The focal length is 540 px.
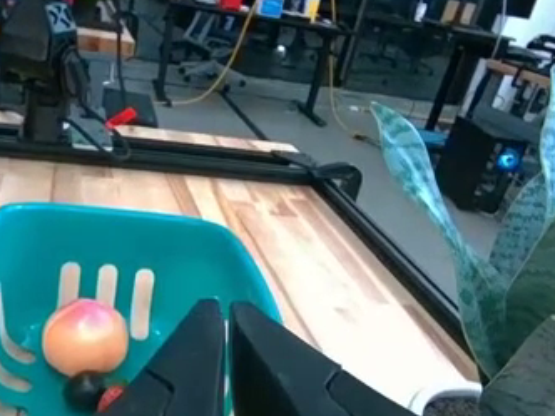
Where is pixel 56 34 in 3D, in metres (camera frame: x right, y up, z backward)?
(-0.276, 0.218, -0.652)

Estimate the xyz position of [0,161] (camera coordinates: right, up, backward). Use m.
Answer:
(-0.391, 0.068, -0.723)

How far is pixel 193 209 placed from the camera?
2.467ft

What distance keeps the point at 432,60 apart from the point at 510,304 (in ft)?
16.303

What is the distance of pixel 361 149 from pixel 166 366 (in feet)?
12.187

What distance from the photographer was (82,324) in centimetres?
36.9

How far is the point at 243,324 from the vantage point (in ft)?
0.303

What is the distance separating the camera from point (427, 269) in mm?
732

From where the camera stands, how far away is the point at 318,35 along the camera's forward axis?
12.873 feet

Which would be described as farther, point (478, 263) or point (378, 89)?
point (378, 89)

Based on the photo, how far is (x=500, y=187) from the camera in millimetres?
3244

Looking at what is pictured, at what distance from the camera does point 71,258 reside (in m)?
0.431

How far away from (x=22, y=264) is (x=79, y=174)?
1.197 ft

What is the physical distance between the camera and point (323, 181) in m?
0.929

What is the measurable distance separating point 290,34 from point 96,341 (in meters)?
3.733

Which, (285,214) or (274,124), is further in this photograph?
(274,124)

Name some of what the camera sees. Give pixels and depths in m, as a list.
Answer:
- small dark berry (87, 390): 0.356 m

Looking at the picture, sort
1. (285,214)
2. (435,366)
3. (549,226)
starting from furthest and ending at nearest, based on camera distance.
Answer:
(285,214) > (435,366) > (549,226)
